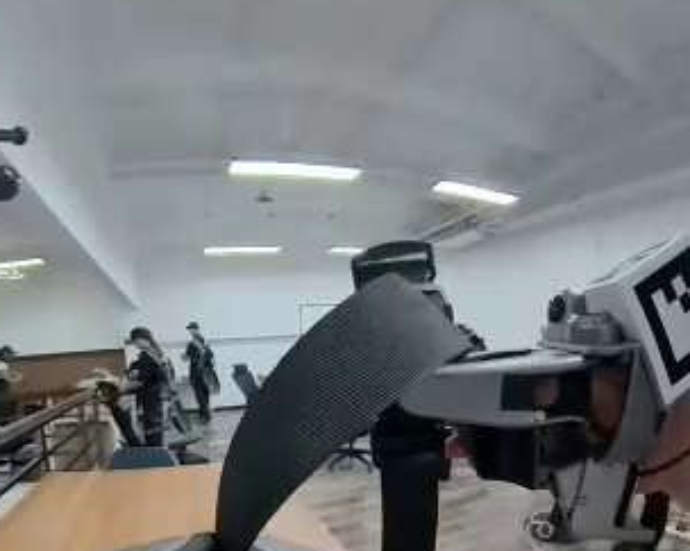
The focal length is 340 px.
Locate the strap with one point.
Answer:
(323,388)

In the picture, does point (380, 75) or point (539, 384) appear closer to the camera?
point (539, 384)

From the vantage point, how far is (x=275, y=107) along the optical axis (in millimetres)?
3331

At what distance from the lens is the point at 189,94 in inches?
111.32

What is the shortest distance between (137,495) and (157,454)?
1.311ft

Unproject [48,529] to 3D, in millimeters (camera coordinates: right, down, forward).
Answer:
(-771, 679, 517)

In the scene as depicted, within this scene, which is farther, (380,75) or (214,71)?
(380,75)

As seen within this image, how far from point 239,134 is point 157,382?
2771 millimetres

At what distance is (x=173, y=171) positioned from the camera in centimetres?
375.9

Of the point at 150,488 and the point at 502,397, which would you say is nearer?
the point at 502,397

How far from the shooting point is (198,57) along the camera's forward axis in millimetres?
2511

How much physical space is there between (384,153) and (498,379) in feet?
14.942

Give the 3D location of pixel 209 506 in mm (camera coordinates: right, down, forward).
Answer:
(-377, 707, 831)

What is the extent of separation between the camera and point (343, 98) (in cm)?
342.9

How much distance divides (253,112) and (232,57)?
70.5 cm

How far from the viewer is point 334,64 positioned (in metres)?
2.994

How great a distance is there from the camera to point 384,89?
3.406m

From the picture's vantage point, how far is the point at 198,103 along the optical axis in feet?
9.719
